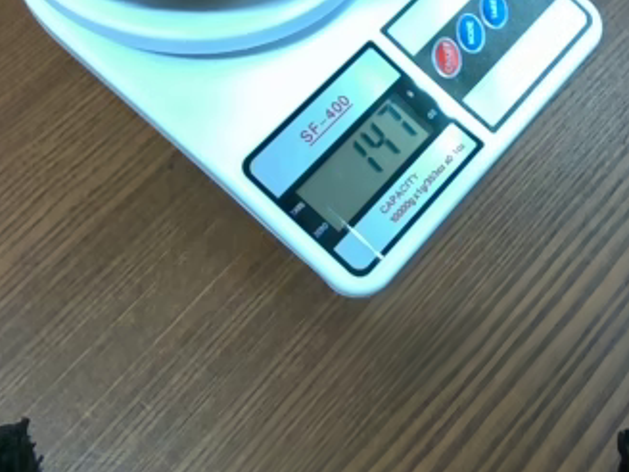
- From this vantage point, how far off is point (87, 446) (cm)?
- Maybe 20.2 cm.
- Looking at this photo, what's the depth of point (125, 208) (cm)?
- Roughly 22.6 cm.
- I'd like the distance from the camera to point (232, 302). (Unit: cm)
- About 21.7 cm.
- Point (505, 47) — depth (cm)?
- Depth: 22.8 cm.
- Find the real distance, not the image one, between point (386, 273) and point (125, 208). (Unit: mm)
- Estimated: 96 mm.
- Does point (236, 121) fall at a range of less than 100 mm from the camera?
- No
